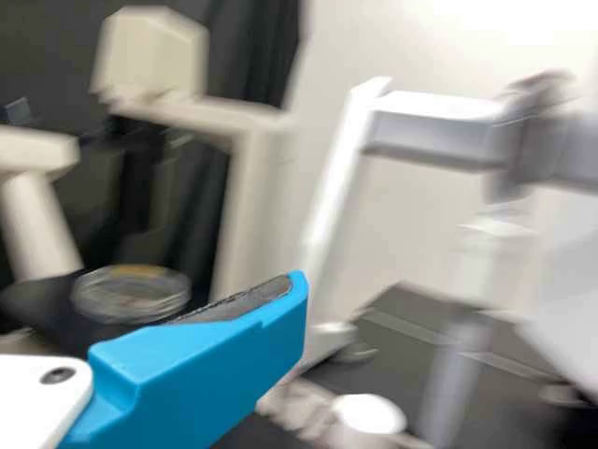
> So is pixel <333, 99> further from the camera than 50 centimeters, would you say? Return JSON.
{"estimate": true}
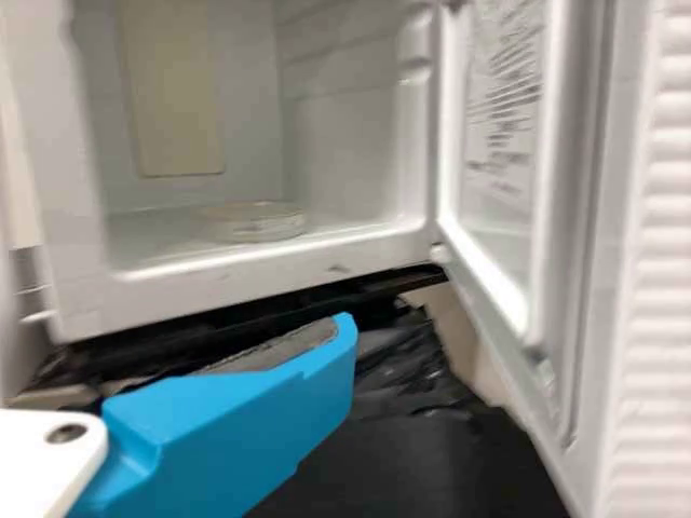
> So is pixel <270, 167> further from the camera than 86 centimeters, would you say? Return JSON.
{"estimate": false}
